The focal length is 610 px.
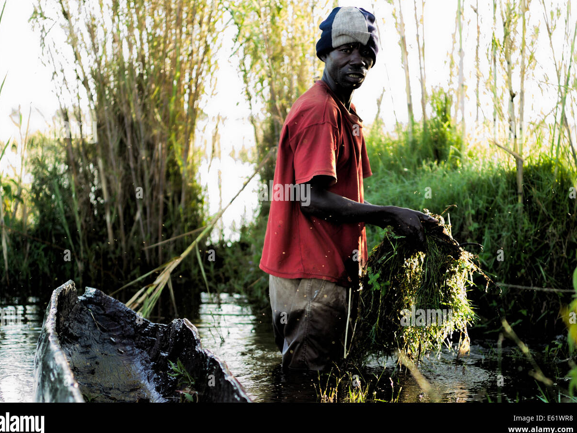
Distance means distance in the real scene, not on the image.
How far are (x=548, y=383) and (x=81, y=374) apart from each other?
2.35 m

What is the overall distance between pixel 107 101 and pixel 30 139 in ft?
3.46

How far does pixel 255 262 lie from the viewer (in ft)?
20.2

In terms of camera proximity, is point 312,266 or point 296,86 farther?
point 296,86

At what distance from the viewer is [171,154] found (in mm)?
6437

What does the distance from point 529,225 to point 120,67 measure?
12.9ft

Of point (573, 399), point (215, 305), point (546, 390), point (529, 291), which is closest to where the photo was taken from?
point (573, 399)

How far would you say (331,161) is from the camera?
284 centimetres

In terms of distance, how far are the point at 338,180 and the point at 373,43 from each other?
716 mm

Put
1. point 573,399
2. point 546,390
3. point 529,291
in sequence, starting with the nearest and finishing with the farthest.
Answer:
1. point 573,399
2. point 546,390
3. point 529,291

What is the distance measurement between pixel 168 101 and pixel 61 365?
4.26 m

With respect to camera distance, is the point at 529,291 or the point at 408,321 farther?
the point at 529,291

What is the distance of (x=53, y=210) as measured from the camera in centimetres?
643

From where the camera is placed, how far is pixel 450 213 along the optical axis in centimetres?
511

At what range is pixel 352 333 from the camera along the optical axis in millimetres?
3159

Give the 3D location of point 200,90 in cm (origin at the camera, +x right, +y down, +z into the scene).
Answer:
(-90, -129, 627)

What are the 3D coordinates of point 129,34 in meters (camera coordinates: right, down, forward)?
(-1.52, -1.73, 5.83)

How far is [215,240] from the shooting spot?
7.10 m

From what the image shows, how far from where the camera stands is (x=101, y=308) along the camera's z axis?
3.94 meters

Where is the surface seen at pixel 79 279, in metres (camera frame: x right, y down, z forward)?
(-2.10, 0.63, 6.13)

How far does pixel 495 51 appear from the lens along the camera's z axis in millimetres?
4799

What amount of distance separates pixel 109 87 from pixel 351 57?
3.57 m

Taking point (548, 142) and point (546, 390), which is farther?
point (548, 142)
